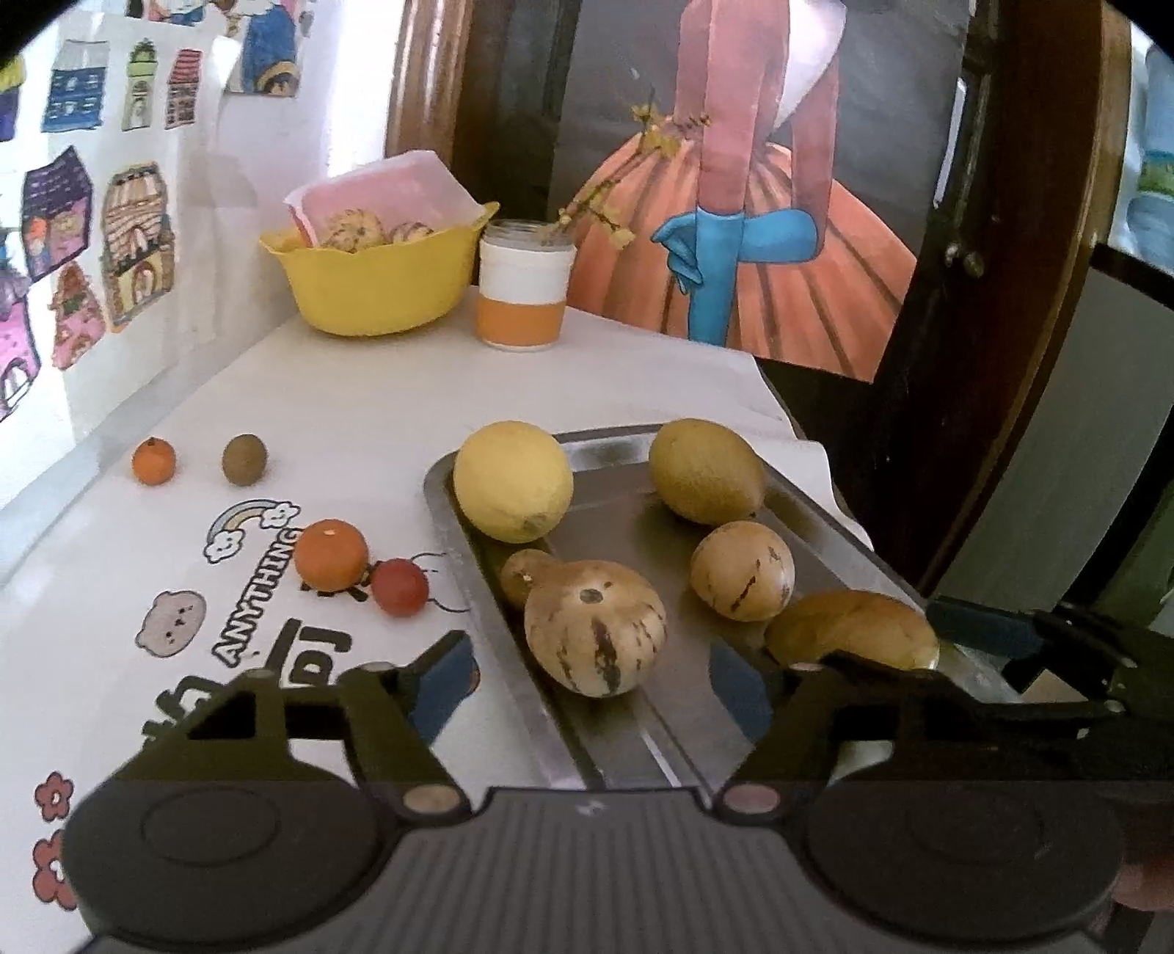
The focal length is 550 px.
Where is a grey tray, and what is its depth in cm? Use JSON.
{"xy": [666, 733], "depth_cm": 18.7}
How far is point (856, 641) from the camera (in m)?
0.17
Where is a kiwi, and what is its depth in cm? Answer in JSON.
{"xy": [246, 459], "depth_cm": 25.3}
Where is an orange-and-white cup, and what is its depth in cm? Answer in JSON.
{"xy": [527, 263], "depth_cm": 40.7}
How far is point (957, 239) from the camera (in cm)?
67.4
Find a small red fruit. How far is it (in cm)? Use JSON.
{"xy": [397, 581], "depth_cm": 20.7}
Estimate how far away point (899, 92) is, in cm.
53.9
